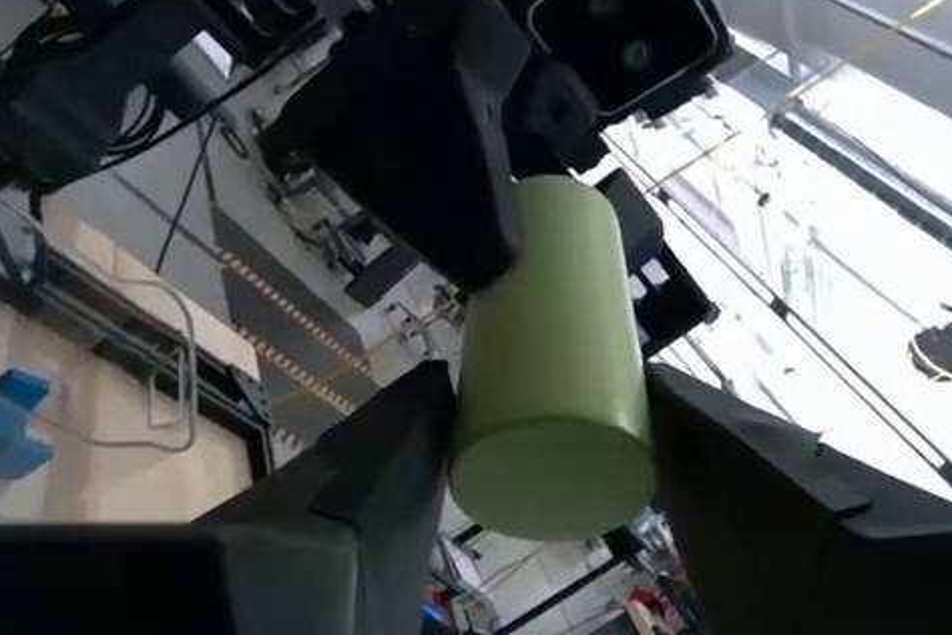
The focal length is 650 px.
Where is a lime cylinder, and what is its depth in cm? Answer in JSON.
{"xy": [549, 467], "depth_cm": 9.1}
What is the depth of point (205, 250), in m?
3.259
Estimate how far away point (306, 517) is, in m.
0.058
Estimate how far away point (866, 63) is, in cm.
330.1
